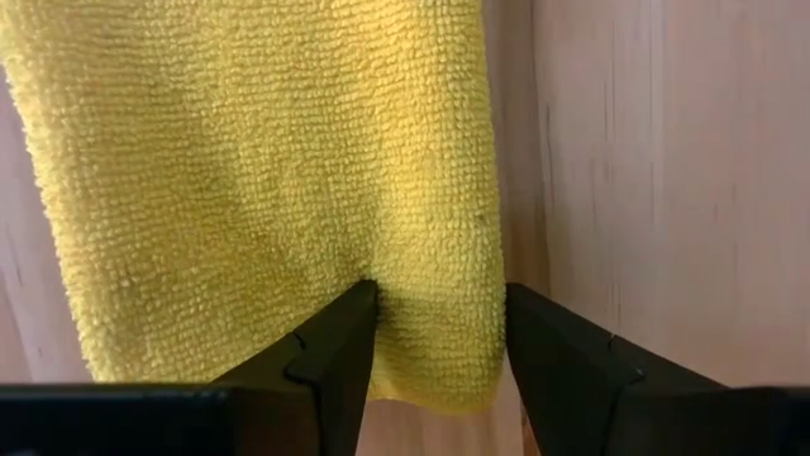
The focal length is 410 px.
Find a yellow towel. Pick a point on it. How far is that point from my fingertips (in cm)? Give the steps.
Where the fingertips would meet: at (446, 303), depth ≈ 11.0 cm
Yellow towel: at (260, 131), depth ≈ 9.6 cm
Forward = object depth - fingertip depth = 9.6 - 11.0 = -1.4 cm
Right of the fingertips ≈ -4.5 cm
Down from the fingertips ≈ -4.3 cm
Total distance = √(forward² + right² + down²) = √((-1.4)² + (-4.5)² + (-4.3)²) = 6.4 cm
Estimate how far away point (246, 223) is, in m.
0.099
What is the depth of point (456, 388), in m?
0.097
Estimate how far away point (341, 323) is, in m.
0.078
